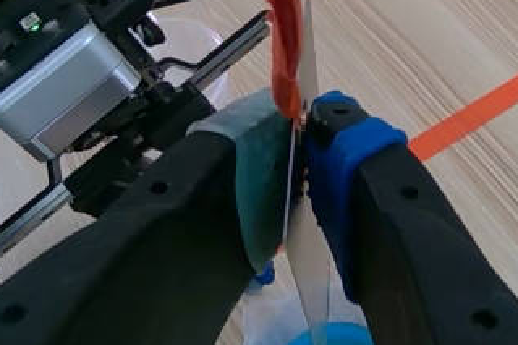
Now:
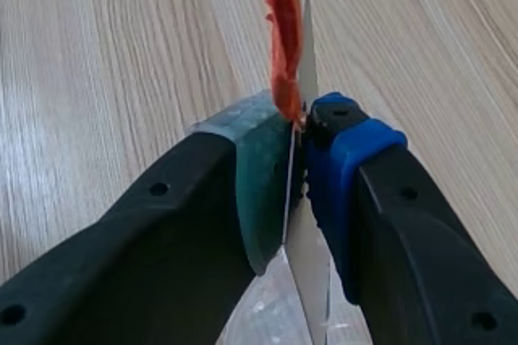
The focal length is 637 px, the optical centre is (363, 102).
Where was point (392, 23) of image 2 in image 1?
out of view
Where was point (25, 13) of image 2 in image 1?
out of view
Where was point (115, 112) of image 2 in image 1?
out of view
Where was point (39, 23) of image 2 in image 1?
out of view
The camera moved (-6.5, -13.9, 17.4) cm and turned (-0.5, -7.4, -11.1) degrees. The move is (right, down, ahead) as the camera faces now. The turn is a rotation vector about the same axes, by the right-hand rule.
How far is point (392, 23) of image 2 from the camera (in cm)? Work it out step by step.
Same point in image 1: out of view, so can't triangulate
Depth by eye ≈ 45.2 cm
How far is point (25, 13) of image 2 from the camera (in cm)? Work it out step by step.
Same point in image 1: out of view, so can't triangulate
Depth by eye ≈ 47.1 cm
